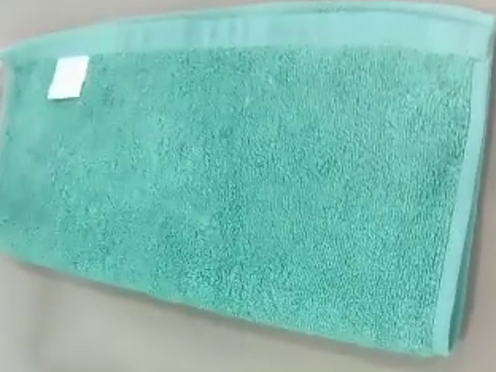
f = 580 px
Query: One statement says the small white label at (69, 75) is right of the image centre; another says it is left. Which should be accepted, the second or the first?
Result: the second
Query: In a per-half count of items, which half's total, left or right, does the small white label at (69, 75) add to?
Result: left
